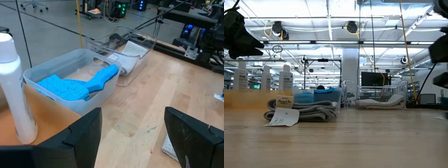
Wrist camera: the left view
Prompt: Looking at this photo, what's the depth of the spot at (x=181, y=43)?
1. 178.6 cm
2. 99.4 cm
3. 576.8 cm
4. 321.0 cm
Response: 4

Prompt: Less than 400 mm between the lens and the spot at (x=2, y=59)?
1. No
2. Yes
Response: 2

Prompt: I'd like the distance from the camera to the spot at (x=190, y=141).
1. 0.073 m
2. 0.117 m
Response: 1

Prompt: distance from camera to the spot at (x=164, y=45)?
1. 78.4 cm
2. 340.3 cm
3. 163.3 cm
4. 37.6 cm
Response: 1

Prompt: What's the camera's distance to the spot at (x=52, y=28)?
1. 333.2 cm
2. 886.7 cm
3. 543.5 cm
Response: 1

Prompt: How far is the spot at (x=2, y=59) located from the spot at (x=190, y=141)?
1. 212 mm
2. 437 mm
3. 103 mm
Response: 1

